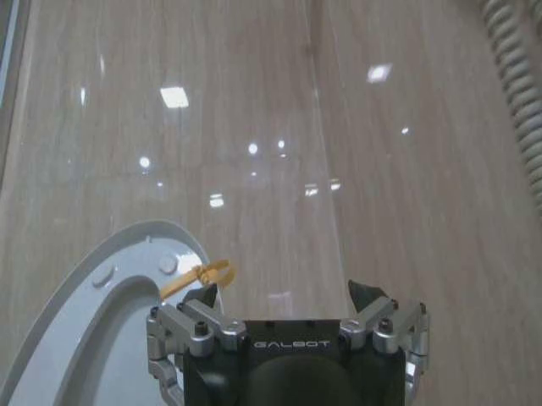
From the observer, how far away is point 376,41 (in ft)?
1.552

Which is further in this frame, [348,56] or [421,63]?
[348,56]

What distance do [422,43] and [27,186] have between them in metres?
1.040

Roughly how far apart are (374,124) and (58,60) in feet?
3.567

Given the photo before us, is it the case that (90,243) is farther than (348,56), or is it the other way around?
(90,243)

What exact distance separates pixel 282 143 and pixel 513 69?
2.311 ft

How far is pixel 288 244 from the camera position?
2.529ft

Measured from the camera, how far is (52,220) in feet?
2.505

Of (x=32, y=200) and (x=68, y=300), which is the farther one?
(x=32, y=200)

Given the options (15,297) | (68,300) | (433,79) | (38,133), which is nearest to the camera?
(433,79)

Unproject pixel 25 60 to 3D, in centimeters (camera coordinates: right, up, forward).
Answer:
(-87.1, 38.8, 92.3)

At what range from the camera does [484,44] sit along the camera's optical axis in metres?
0.254

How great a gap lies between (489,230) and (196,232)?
672 mm

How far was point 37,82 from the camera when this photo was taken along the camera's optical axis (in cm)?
91.4

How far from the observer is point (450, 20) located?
0.294m

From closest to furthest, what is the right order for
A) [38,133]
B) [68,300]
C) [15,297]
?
[68,300], [15,297], [38,133]

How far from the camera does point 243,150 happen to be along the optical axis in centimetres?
86.0

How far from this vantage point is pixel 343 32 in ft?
2.089

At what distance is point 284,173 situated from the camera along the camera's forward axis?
843 mm

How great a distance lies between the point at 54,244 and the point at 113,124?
0.320 meters

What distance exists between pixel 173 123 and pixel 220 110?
0.157m

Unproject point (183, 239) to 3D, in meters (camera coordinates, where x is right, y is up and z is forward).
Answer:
(-0.191, -0.048, 0.559)

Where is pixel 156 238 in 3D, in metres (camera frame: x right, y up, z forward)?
(-0.253, -0.048, 0.571)
